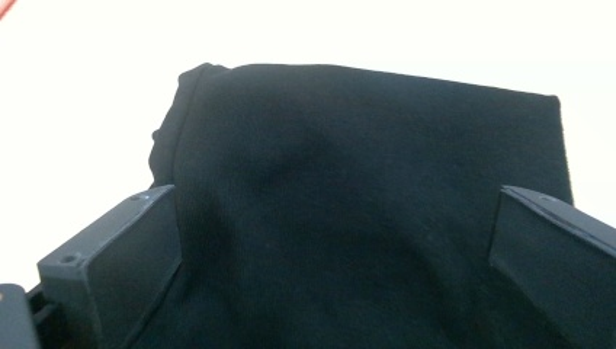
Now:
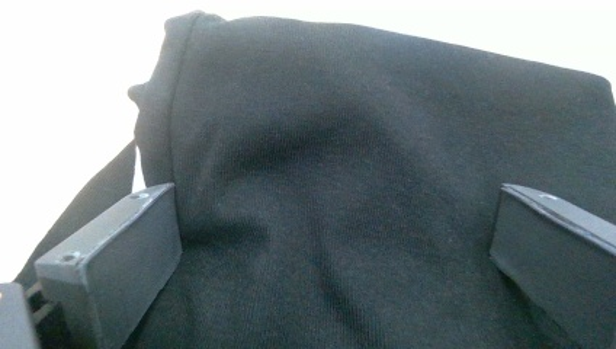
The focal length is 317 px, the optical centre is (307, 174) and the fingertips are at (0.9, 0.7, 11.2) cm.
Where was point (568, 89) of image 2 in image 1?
[520, 109]
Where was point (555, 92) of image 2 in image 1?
[508, 112]
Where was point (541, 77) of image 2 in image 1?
[495, 100]
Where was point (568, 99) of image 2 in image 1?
[520, 117]
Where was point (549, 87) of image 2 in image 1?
[503, 108]
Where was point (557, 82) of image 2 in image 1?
[509, 103]
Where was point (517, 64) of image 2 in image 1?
[474, 90]
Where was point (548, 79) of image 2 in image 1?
[501, 101]
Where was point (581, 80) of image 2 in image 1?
[531, 101]
